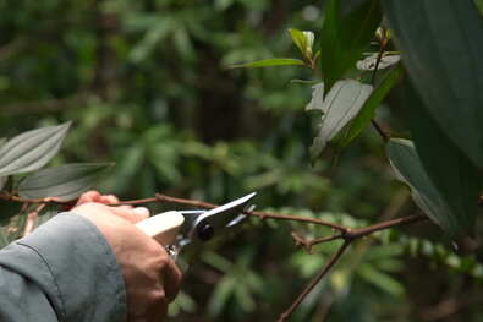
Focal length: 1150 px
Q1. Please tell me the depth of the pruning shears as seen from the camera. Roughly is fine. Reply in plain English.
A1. Its depth is about 1093 mm.

